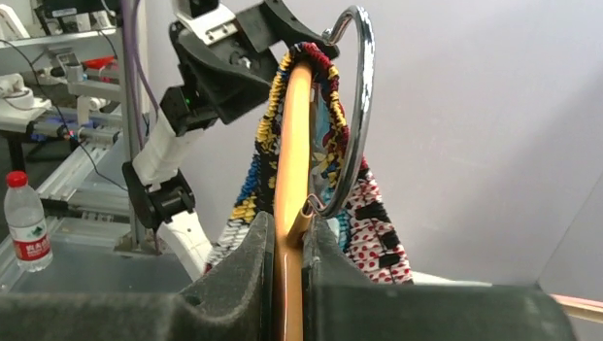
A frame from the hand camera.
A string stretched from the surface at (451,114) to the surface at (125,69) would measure sixty-five centimetres.
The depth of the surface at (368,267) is twenty centimetres.
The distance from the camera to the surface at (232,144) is ninety-two centimetres.
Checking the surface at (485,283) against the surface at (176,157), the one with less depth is the surface at (176,157).
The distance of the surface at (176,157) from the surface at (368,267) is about fifty-six centimetres.
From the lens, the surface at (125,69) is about seventy-eight centimetres away.
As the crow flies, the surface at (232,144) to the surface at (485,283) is seventy-seven centimetres.
